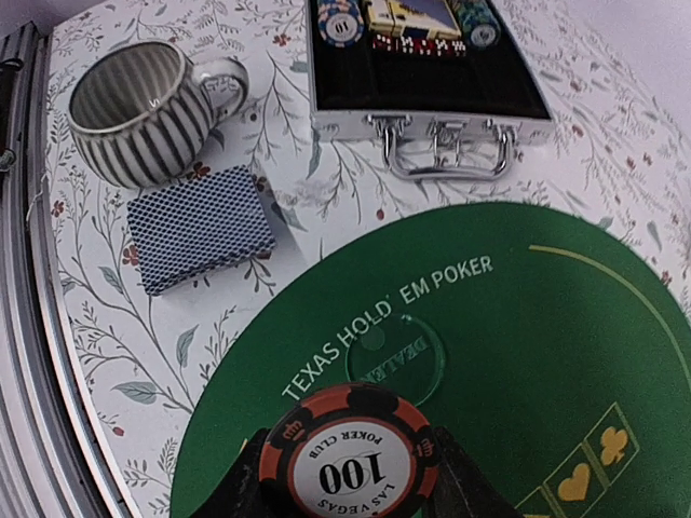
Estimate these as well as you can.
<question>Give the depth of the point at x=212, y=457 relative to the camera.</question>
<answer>~18.9 centimetres</answer>
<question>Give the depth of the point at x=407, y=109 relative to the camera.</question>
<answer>~24.9 centimetres</answer>
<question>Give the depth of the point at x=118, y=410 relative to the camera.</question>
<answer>~19.3 centimetres</answer>
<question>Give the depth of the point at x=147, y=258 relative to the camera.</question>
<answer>~20.2 centimetres</answer>
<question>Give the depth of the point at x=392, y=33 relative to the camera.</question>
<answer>~29.6 centimetres</answer>
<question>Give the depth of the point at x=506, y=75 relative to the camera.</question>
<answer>~29.2 centimetres</answer>
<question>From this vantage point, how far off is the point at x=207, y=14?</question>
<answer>~31.7 centimetres</answer>
